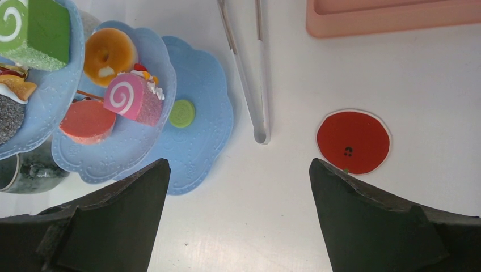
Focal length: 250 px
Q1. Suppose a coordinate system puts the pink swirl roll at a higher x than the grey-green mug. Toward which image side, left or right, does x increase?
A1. Right

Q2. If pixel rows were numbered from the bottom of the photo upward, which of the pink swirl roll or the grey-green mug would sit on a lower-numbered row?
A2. The grey-green mug

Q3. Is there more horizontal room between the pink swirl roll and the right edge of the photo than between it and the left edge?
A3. Yes

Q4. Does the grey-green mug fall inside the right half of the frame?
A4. No

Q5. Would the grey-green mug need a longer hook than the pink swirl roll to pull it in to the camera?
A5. Yes

